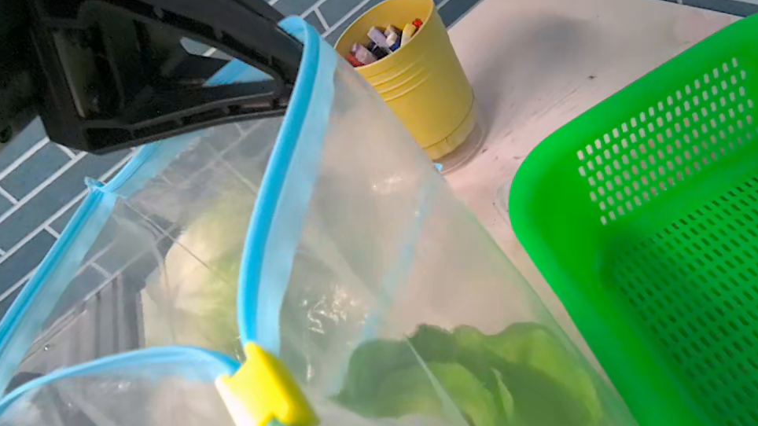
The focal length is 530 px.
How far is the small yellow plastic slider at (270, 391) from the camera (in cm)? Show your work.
Real span ≈ 1.2 cm
Edge pixels: (231, 415), (292, 378)
Span in the image = √((292 - 231)² + (415 - 378)²) = 71 px
Depth = focal length · real span / span in the image = 530 · 1.2 / 71 = 9.0 cm
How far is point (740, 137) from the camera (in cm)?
40.8
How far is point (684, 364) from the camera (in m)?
0.35
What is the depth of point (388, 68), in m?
0.50
